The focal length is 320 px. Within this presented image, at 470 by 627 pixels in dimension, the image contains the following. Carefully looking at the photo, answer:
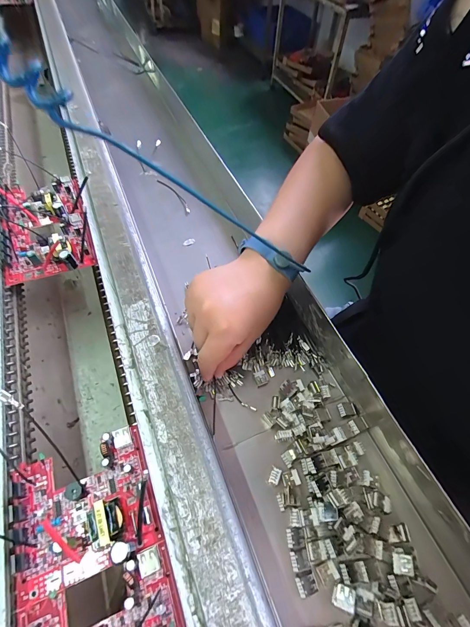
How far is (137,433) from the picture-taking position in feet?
0.857

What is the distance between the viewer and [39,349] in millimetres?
403

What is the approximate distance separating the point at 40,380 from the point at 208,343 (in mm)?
243

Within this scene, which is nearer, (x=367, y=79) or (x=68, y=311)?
(x=68, y=311)

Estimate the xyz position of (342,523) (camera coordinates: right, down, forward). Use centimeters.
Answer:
(8.8, 17.2, 25.9)

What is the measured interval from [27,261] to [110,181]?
0.150 metres

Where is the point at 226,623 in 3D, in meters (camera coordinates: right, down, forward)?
(-0.005, 0.187, 0.190)

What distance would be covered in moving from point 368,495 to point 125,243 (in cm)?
35.0

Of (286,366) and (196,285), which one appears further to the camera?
(286,366)

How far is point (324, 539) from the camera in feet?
0.846

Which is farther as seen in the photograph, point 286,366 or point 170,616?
point 286,366

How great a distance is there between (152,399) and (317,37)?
2.865m

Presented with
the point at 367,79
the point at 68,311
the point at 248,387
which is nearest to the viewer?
the point at 248,387

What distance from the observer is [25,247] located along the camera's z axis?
364mm

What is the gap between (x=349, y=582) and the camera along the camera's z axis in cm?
24.2

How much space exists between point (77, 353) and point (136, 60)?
0.733m

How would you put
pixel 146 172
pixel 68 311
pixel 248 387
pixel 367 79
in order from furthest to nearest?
pixel 367 79
pixel 146 172
pixel 68 311
pixel 248 387

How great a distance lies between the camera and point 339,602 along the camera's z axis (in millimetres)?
233

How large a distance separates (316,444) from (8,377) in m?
0.284

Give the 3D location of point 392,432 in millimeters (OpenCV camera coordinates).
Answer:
(153, 115, 306)

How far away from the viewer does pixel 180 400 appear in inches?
10.41

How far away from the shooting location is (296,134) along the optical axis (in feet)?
5.778

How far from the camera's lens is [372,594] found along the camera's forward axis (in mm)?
239
